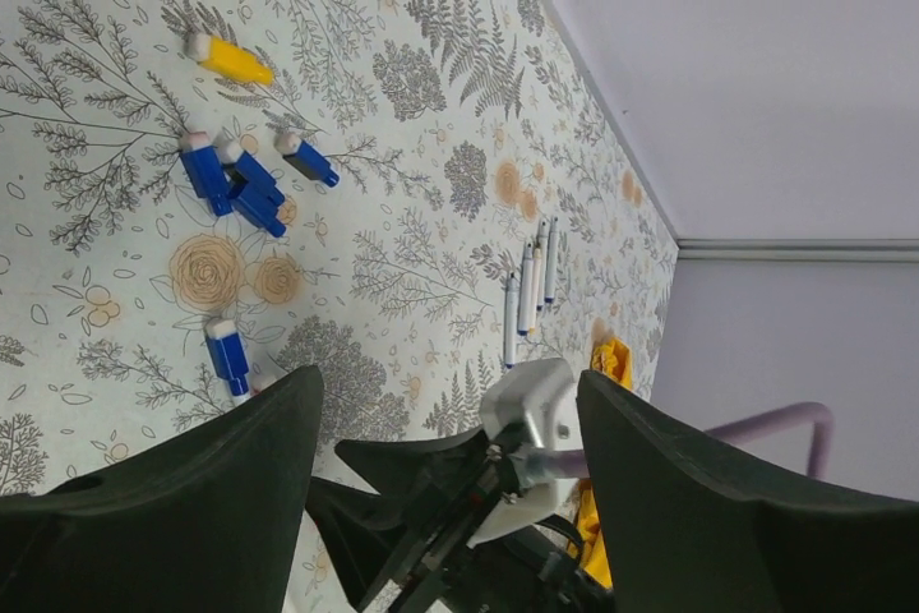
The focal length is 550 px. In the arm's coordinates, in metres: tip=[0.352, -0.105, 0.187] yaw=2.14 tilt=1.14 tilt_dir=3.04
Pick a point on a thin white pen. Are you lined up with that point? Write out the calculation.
Thin white pen: pixel (554, 233)
Where the gripper would land if lowered straight down: (148, 334)
Gap right in the image: about 0.391 m
Gap up in the image: about 0.068 m
Image right, in the arm's axes = (cos(yaw), sin(yaw)) = (cos(2.14), sin(2.14)) = (-0.539, 0.842)
Image up, in the arm's axes = (-sin(yaw), cos(yaw)) = (-0.842, -0.539)
Move = gap right * image right + gap up * image up = 0.391 * (-0.539, 0.842) + 0.068 * (-0.842, -0.539) = (-0.268, 0.293) m
Goal = tip + move = (0.352, -0.105) + (-0.268, 0.293) = (0.084, 0.188) m
Distance to move = sqrt((-0.268)^2 + 0.293^2) = 0.397 m
Lined up (within 0.02 m)? 0.397 >= 0.02, so no
